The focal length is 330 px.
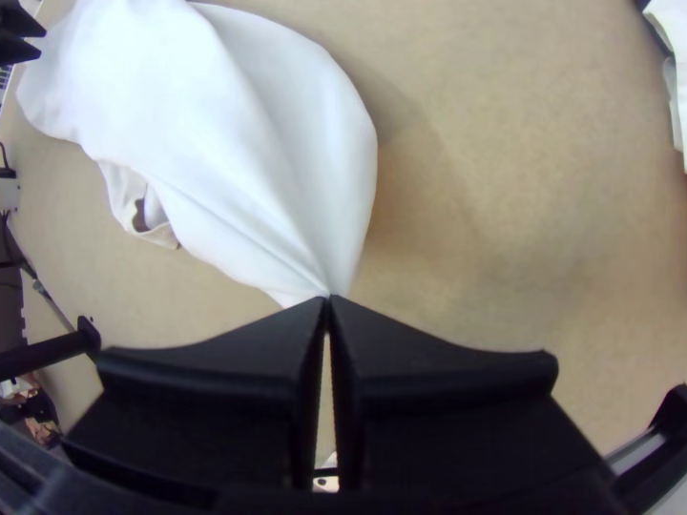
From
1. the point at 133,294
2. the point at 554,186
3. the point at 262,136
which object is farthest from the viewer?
the point at 133,294

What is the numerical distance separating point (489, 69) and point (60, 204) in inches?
18.11

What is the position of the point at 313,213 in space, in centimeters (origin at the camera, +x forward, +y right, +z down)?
(14.0, -1.3, -1.9)

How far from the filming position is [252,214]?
0.135 m

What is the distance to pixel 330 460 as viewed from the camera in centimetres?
22.8

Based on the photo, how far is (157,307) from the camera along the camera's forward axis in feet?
0.830

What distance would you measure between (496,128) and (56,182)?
46.9 cm

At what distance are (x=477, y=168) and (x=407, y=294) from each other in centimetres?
8.6

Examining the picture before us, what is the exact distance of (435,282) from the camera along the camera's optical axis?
19.2 cm

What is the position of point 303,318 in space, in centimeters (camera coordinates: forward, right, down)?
(8.1, -1.0, 1.5)

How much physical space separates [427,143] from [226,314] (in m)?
0.184

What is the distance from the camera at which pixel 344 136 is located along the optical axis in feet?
0.481

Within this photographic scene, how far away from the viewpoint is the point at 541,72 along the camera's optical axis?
15.5 centimetres

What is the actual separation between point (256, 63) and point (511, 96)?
0.152 meters

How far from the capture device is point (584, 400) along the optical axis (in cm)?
17.4

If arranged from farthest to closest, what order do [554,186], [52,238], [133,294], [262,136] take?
[52,238], [133,294], [554,186], [262,136]

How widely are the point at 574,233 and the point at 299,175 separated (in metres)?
0.166

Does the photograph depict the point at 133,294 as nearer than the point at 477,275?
No

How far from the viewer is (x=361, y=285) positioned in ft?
0.668

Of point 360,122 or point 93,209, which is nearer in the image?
point 360,122

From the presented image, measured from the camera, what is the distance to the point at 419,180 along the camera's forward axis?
186 mm

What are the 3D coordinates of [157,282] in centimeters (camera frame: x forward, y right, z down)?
(24.9, -15.8, 2.6)

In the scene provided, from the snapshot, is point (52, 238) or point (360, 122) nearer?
point (360, 122)
